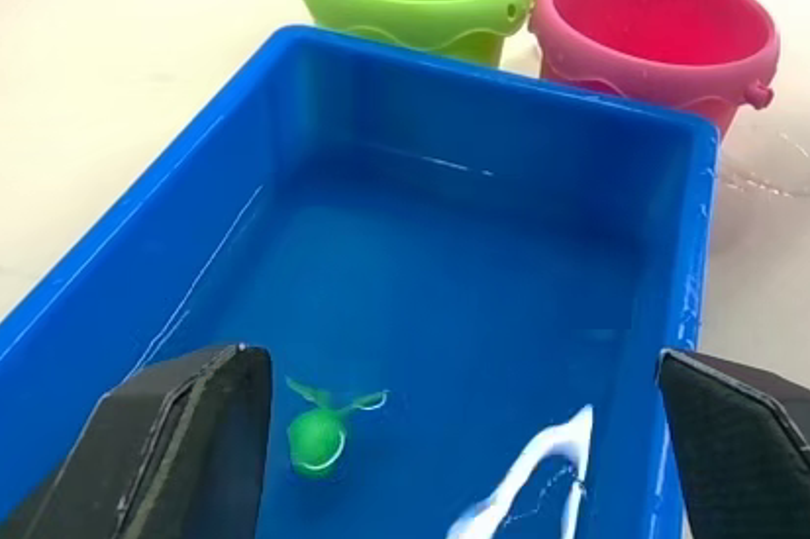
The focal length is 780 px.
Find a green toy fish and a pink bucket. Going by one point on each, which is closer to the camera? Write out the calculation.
Green toy fish: at (318, 432), depth ≈ 24.4 cm
Pink bucket: at (654, 34), depth ≈ 39.7 cm
Compare the depths: 24.4 < 39.7
Closer: green toy fish
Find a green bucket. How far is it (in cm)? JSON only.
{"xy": [475, 10], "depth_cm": 33.4}
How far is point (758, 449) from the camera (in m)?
0.073
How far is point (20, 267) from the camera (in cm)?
31.5
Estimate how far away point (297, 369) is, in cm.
27.7
